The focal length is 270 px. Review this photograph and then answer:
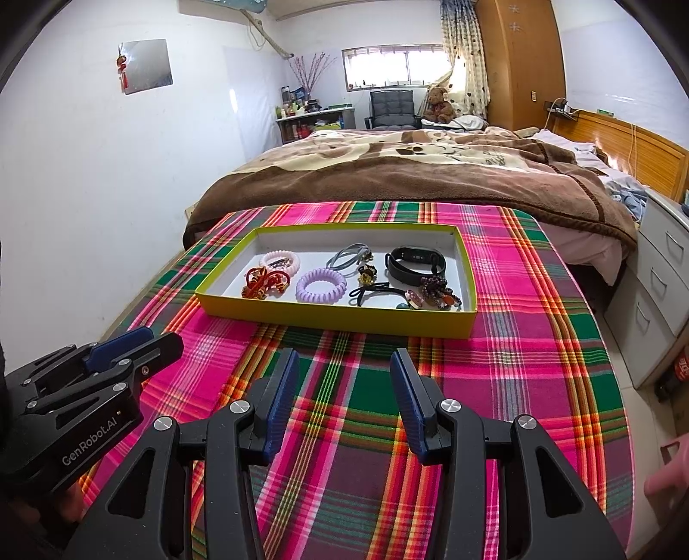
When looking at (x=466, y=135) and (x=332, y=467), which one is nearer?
(x=332, y=467)

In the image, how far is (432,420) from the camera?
71mm

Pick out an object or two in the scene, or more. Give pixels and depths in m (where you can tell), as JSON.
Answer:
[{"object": "shallow yellow-green tray", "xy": [336, 320], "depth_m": 0.224}, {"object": "pink coil band", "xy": [280, 259]}, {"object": "purple coil band", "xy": [320, 283]}, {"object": "dark beaded bracelet", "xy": [437, 291]}, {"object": "black wristband", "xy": [415, 260], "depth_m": 0.292}, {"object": "black hair tie", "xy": [379, 287]}]

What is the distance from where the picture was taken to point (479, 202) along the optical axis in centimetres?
63.6

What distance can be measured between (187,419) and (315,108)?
2924mm

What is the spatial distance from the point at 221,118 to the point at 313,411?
2.199 metres

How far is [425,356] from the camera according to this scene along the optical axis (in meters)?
0.201

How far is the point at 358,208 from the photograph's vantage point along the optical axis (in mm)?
439

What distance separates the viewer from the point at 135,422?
72mm

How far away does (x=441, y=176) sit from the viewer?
72.9cm

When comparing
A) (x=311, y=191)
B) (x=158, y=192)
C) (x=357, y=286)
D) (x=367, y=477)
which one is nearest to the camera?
(x=367, y=477)

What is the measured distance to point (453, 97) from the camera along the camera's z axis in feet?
6.593

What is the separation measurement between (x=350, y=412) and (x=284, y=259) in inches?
8.18

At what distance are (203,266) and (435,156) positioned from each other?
2.941 feet

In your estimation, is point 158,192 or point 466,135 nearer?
point 466,135

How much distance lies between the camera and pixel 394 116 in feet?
7.314

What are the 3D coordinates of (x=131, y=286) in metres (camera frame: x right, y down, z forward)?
(-1.188, -0.015, 1.142)

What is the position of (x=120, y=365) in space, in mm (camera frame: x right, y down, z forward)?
(-108, 37, 91)
